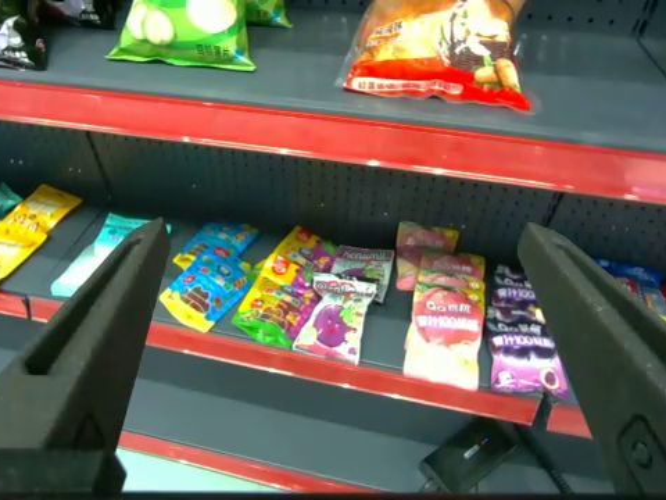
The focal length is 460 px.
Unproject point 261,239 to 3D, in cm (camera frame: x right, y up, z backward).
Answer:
(-14.0, 1.9, -89.2)

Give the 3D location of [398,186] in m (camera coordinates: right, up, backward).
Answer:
(0.118, 0.112, -0.826)

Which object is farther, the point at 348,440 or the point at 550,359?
the point at 348,440

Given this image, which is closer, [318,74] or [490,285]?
[318,74]

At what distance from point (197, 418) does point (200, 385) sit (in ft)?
0.266

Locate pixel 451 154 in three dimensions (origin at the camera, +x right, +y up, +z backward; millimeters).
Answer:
(107, 85, -418)

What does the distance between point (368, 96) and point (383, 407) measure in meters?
0.778

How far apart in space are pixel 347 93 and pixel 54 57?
0.345 meters

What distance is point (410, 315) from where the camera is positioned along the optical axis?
2.527ft

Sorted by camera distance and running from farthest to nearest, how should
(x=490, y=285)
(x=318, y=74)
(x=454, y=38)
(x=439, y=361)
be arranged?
(x=490, y=285)
(x=439, y=361)
(x=318, y=74)
(x=454, y=38)

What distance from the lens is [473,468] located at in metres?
0.943

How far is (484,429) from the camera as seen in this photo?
0.995m

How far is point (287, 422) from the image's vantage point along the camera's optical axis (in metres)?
1.006

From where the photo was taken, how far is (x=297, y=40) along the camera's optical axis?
56.2 cm

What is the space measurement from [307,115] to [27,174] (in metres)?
0.854

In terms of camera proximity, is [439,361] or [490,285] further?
[490,285]

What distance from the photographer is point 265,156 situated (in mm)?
831

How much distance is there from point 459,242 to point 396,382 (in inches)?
12.36

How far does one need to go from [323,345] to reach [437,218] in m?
0.325

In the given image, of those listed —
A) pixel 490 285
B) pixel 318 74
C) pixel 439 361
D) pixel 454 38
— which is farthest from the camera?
pixel 490 285

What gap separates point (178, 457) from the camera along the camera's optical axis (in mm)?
992

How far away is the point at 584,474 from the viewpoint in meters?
0.973

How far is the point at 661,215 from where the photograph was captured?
2.504 ft
